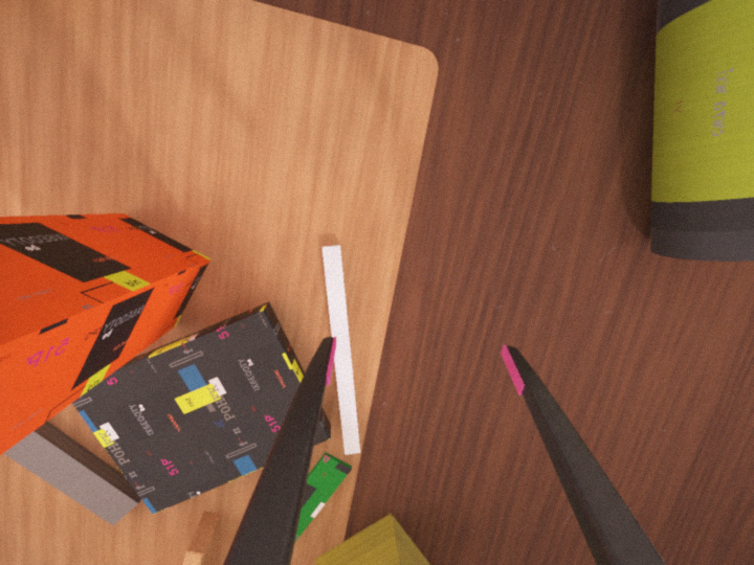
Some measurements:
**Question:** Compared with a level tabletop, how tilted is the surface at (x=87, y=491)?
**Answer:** approximately 0°

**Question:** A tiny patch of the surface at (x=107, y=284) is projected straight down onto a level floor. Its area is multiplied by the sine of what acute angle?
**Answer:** approximately 0°

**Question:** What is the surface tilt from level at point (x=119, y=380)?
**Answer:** approximately 0°

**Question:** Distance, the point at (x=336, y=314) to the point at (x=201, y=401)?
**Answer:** approximately 89 millimetres

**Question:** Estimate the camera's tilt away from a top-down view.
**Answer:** approximately 14°

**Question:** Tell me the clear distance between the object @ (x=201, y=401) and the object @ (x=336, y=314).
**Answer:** approximately 7 millimetres

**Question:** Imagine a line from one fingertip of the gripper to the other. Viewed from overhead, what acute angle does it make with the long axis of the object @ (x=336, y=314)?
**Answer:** approximately 83°

